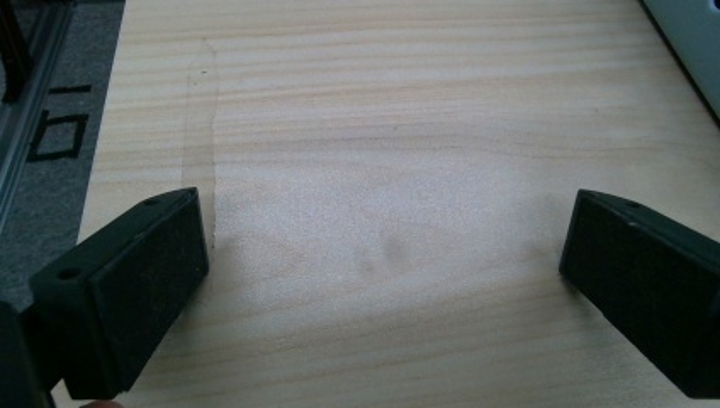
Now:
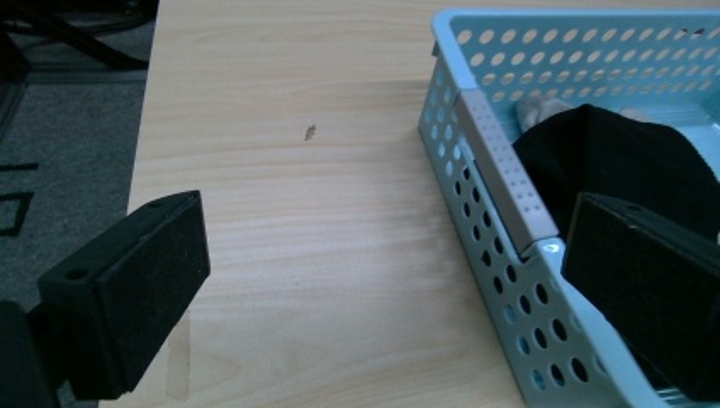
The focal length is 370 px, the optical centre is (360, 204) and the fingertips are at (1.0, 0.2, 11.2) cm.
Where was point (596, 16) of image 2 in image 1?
out of view
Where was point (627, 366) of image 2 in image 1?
out of view
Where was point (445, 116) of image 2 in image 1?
out of view
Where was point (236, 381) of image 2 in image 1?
[295, 279]
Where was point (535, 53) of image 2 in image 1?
out of view
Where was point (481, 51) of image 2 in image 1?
out of view
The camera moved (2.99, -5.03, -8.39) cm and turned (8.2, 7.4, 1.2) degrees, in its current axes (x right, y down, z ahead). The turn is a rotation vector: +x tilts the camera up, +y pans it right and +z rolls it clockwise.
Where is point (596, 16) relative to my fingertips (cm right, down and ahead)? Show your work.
In image 1: out of view, so can't triangulate
Estimated depth ~ 23.0 cm
Right of the camera ~ 14.9 cm
Down from the camera ~ -11.8 cm
Offset = (right, down, depth) - fingertips = (14.9, -11.8, 23.0) - (1.0, 0.2, 11.2) = (13.9, -12.0, 11.8) cm
Would closing now pinch that exact spot? no
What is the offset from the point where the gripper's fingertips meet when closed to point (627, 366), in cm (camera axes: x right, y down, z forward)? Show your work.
In image 1: out of view, so can't triangulate
Estimated depth ~ 11.7 cm
Right of the camera ~ 8.6 cm
Down from the camera ~ 5.2 cm
Offset = (right, down, depth) - fingertips = (8.6, 5.2, 11.7) - (1.0, 0.2, 11.2) = (7.6, 5.0, 0.5) cm
Would closing now pinch that exact spot? no
